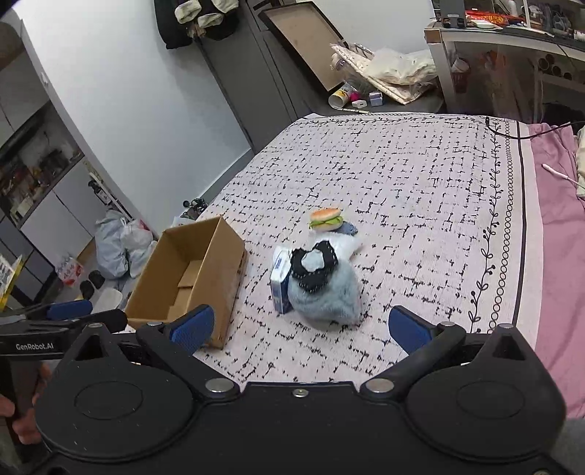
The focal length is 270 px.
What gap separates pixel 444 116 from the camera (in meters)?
0.545

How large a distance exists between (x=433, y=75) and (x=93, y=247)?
8.911ft

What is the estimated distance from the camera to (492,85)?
2.098 feet

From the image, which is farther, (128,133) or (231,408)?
(128,133)

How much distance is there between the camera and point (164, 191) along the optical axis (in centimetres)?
144.6

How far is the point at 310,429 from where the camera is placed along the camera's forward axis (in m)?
0.043

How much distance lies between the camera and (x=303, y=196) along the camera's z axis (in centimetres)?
54.4

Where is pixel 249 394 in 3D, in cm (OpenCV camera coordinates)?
(-1.2, 3.4, 5.4)

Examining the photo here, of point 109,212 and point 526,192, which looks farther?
point 109,212

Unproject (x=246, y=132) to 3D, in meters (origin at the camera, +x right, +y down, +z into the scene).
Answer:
(-0.379, -0.764, 1.794)

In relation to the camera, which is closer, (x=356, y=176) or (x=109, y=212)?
(x=356, y=176)

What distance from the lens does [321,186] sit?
545 millimetres

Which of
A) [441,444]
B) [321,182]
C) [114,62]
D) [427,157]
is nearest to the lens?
[441,444]

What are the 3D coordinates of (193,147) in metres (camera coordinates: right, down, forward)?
(-0.661, -0.578, 1.529)

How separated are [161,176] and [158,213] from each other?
221 mm

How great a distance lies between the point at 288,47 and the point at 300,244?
30.32 inches

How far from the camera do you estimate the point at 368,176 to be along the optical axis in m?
0.510

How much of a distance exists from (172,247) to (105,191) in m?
1.322

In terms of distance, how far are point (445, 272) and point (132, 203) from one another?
4.965 feet

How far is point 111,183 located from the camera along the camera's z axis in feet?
4.009

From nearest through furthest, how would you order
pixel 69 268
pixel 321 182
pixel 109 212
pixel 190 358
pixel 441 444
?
pixel 441 444 → pixel 190 358 → pixel 321 182 → pixel 109 212 → pixel 69 268

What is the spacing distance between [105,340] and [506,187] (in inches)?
20.19

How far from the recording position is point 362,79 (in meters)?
0.830
